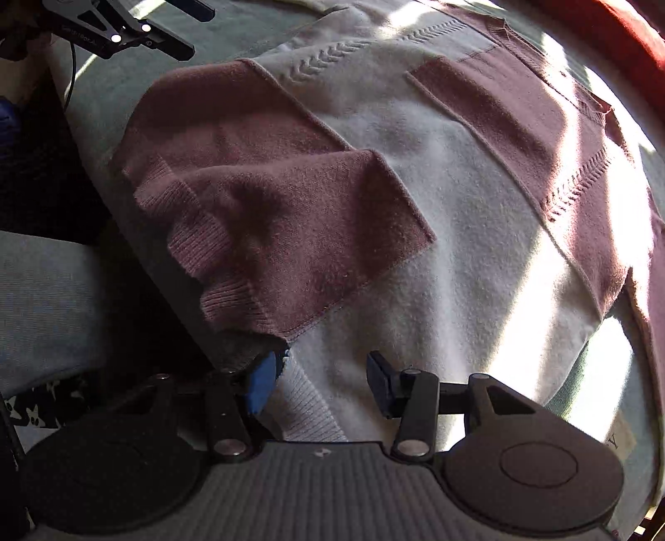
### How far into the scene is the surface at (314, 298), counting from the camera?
20.2 cm

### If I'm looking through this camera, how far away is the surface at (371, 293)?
19.8 cm

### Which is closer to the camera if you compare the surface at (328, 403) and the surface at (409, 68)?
the surface at (328, 403)

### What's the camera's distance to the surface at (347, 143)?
22.0 cm

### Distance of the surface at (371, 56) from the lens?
24.4 cm

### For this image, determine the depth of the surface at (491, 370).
18.6 cm

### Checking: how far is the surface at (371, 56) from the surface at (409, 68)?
4.2 cm

